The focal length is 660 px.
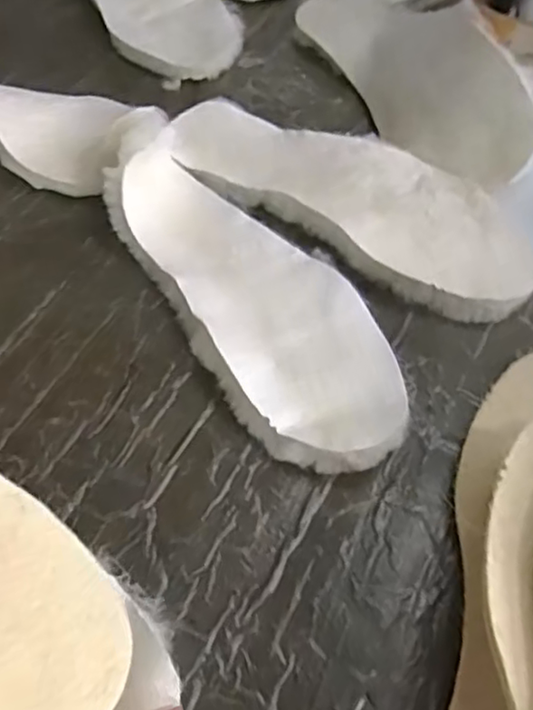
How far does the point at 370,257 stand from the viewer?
0.391 meters

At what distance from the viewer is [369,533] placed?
32.0 cm

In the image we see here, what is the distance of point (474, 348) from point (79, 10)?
0.477 meters

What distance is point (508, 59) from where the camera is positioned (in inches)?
16.10

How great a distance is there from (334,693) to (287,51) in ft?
1.589

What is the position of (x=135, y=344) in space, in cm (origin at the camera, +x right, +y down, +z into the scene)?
(-7.7, -0.7, 39.1)

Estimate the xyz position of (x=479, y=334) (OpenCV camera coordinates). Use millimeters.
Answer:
(124, -12, 380)

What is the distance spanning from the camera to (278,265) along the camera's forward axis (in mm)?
401

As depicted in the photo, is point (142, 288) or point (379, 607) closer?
point (379, 607)

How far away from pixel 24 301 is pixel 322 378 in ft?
0.640

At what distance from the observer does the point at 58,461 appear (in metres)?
0.350

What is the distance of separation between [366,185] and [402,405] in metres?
0.159

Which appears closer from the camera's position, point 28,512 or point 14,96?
point 28,512

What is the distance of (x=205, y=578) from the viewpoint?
0.313 metres

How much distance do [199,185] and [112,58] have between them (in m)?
0.194

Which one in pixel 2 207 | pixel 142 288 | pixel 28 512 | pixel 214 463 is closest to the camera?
pixel 28 512

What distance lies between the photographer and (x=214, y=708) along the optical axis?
0.283m

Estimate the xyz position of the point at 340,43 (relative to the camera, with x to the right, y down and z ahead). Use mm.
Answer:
(62, -259, 537)

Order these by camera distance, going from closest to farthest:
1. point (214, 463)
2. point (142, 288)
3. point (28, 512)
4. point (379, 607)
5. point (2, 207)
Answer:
point (28, 512) < point (379, 607) < point (214, 463) < point (142, 288) < point (2, 207)

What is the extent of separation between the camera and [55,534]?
0.260 meters

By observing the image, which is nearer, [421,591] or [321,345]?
[421,591]

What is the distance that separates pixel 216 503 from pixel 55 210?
0.805 ft

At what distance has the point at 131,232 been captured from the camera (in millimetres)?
413
